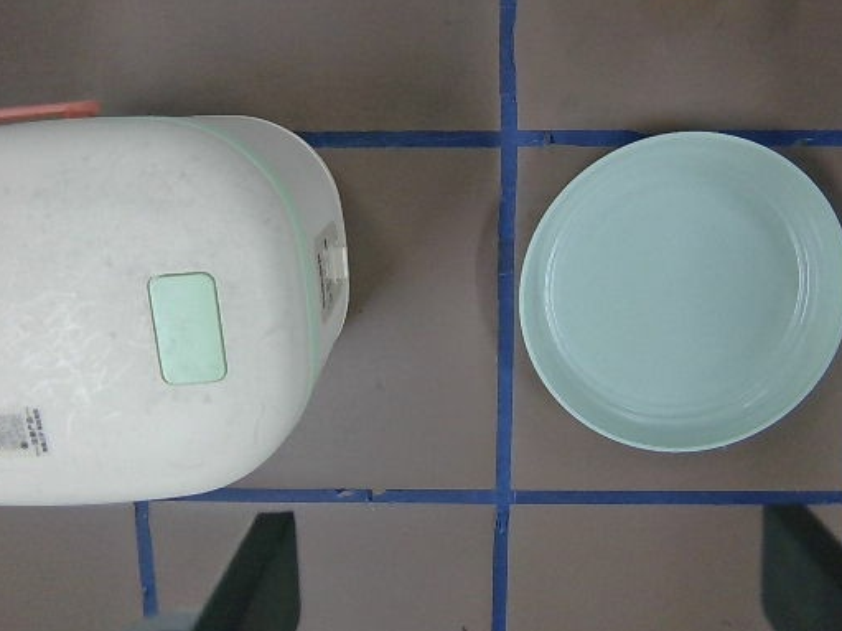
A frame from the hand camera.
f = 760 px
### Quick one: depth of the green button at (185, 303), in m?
Estimated at 0.301 meters.

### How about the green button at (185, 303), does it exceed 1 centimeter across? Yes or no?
Yes.

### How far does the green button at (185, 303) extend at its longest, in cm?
I'd put the green button at (185, 303) at 4.5 centimeters.

